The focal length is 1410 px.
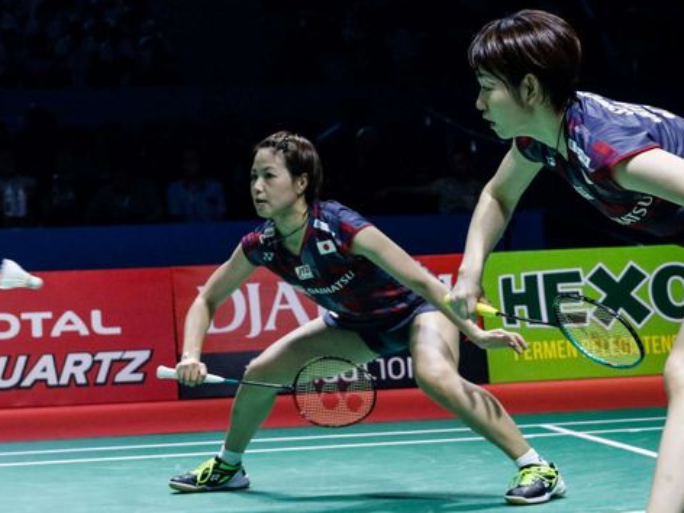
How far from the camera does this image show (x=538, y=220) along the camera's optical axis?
11.9 m

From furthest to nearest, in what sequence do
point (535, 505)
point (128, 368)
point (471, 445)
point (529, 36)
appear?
point (128, 368) > point (471, 445) > point (535, 505) > point (529, 36)

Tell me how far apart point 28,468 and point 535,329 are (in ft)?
14.0

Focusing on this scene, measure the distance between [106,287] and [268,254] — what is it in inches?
174

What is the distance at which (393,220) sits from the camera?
11491 millimetres

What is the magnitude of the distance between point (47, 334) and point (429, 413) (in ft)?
9.31

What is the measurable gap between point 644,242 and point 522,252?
10.6ft

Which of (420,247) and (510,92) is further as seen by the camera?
(420,247)

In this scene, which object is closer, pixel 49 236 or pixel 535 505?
pixel 535 505

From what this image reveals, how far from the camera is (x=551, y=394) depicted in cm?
979

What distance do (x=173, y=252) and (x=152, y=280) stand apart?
1220 millimetres

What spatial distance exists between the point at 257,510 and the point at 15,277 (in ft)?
4.78

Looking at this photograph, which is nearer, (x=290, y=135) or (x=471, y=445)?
(x=290, y=135)

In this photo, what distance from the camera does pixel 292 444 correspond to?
311 inches

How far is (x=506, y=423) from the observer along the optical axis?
227 inches

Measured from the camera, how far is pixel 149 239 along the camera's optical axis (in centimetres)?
1140

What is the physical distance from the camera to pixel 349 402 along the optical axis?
5779mm

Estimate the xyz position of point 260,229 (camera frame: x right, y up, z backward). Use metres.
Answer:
(-0.35, 0.11, -6.09)

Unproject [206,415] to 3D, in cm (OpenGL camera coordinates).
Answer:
(-90, -105, -943)

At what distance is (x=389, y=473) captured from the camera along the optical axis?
6.66 meters

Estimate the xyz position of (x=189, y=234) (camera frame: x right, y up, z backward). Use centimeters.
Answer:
(-123, 18, -1144)

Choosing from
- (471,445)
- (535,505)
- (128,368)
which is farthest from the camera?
(128,368)

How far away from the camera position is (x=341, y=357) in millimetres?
6126
